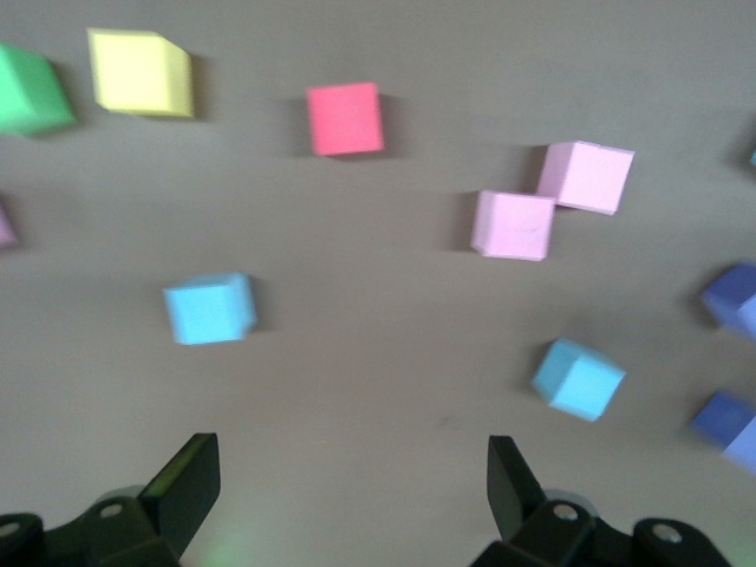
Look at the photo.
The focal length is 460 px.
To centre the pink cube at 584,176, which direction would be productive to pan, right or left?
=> right
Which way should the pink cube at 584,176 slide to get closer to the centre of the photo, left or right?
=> left
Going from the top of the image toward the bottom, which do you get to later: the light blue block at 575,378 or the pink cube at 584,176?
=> the light blue block
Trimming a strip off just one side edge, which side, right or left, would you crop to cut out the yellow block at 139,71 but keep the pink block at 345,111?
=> left
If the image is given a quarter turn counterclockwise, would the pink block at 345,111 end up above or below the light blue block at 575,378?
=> below
